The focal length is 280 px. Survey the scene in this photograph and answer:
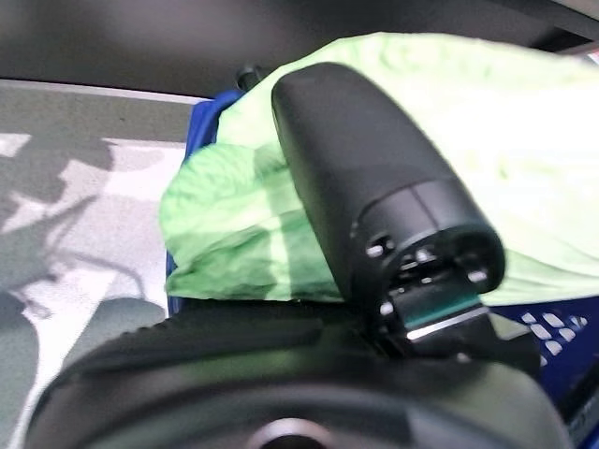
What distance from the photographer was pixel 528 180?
9.2 centimetres

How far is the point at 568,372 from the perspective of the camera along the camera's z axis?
0.22 metres

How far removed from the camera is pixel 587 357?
0.749ft

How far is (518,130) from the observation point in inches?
3.62

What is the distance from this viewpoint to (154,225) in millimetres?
450
